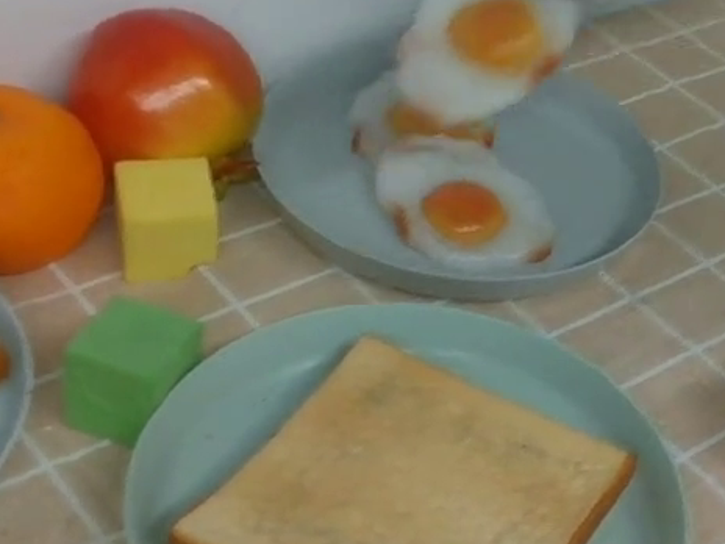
What's the red apple at column 164, row 100's width? Round it.
8 cm
Determine whether the green block at column 138, row 346 is narrower than 7 cm.
yes
Need the closer of the green block at column 138, row 346 and the red apple at column 164, row 100 to the camera.
the green block
Planning a pinch grasp on the yellow block at column 164, row 197: how wide is it? Round it.
4 cm
Give the depth of the yellow block at column 164, row 197 relative to the camera. Round it.
57 cm
Where along the depth axis is the glossy white fried egg at column 471, row 218, counting from the camera? Round it.
62 cm
How far back from the lens is the green plate at column 249, row 385? Round it.
52 cm
